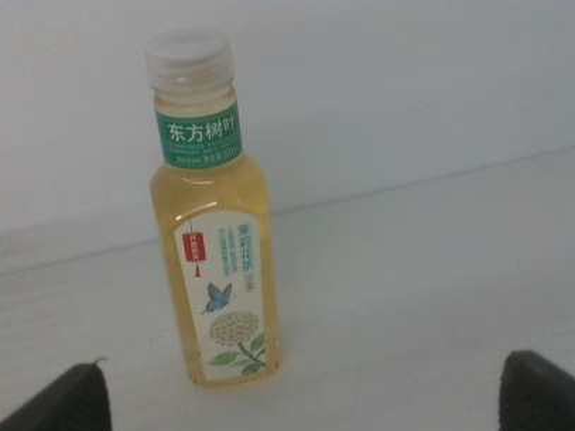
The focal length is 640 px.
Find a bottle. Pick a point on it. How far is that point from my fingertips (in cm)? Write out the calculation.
Where the fingertips would meet: at (309, 398), depth: about 11.9 cm
Bottle: at (208, 182), depth: about 32.2 cm
Ahead = object depth - fingertip depth = 32.2 - 11.9 = 20.3 cm
Right of the fingertips: about -4.5 cm
Down from the fingertips: about -6.0 cm
Straight-line distance = sqrt(ahead^2 + right^2 + down^2) = sqrt(20.3^2 + (-4.5)^2 + (-6.0)^2) = 21.6 cm
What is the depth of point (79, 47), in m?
0.443
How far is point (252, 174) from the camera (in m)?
0.334
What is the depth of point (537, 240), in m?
0.506
